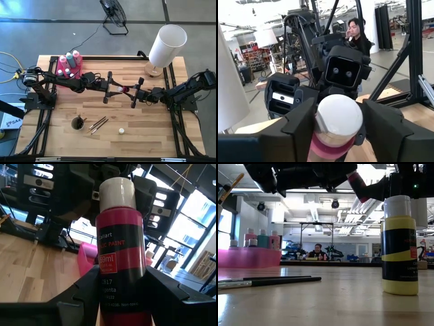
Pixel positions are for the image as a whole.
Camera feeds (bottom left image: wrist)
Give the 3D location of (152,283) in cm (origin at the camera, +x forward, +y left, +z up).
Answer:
(8.2, -2.5, -2.2)

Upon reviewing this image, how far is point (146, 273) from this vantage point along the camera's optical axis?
91mm

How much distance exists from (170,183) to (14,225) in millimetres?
3834

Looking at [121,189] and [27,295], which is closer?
[121,189]

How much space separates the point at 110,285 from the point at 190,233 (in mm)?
4700

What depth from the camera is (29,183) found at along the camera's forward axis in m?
0.149

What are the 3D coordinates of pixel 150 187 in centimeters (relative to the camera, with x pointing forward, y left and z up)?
(15.4, -4.6, 6.1)

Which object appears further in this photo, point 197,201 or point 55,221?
point 197,201

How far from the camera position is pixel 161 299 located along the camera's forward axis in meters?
0.073

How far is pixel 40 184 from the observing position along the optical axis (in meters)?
0.148

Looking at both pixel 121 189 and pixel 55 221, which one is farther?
pixel 55 221

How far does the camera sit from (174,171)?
3448 mm

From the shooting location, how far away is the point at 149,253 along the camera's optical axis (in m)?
0.529

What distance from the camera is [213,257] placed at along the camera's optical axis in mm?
2942

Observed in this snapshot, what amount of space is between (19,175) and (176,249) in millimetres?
2979

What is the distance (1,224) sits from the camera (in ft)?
1.694

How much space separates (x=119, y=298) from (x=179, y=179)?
13.774 feet
